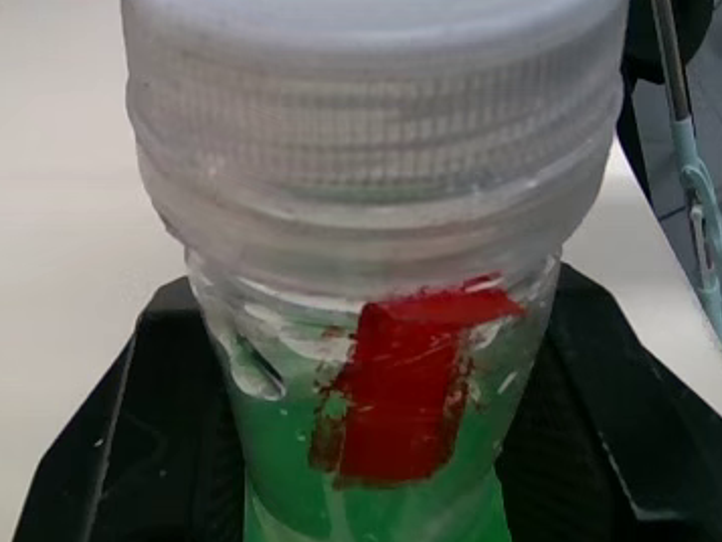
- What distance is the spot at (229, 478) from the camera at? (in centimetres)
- 6.5 centimetres
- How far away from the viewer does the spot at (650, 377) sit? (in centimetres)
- 6.7 centimetres
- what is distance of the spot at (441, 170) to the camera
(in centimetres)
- 5.1 centimetres
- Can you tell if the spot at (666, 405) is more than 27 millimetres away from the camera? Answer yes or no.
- Yes
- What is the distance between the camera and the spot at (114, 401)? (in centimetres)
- 6.4 centimetres
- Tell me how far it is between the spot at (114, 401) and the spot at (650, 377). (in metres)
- 0.043 metres
